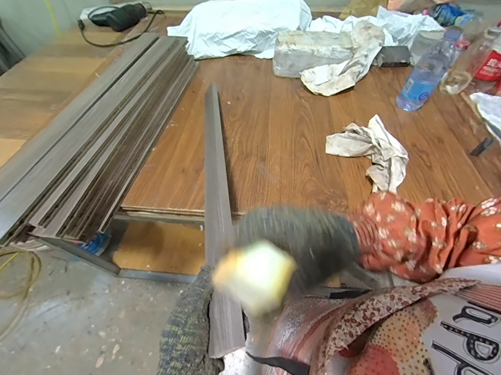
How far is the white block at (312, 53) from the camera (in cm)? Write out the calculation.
Edges: (274, 52), (352, 55)
Physical size ~ 25.1 cm
Apparent size = sqrt((352 - 274)**2 + (55 - 52)**2) = 78 px
Focal length ~ 220 px
Distance = focal length * physical size / apparent size = 220 * 25.1 / 78 = 70.8 cm
